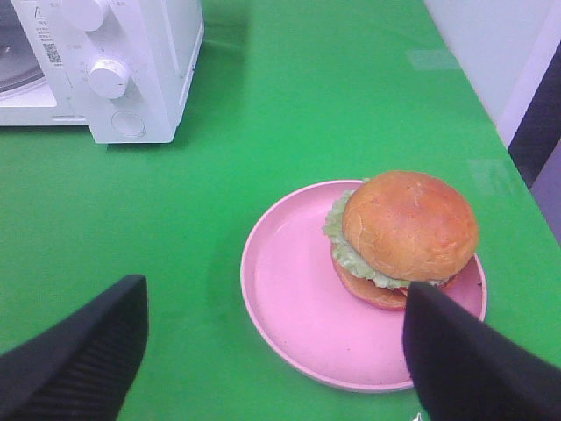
Quick sanity check: pixel (83, 213) more than 1m out from the camera?
A) Yes
B) No
B
In three-dimensional space, how far apart are pixel (28, 84) and pixel (523, 32)?
A) 0.38m
B) 0.82m
C) 0.56m
D) 1.20m
C
What's the depth of pixel (213, 396) in this frame?
A) 0.34m
B) 0.16m
A
How far is pixel (282, 350) from me, looking through this camera?
A) 0.19m
B) 0.36m
B
I'd like to know which is nearer the camera: pixel (278, 33) or pixel (420, 381).
A) pixel (278, 33)
B) pixel (420, 381)
B
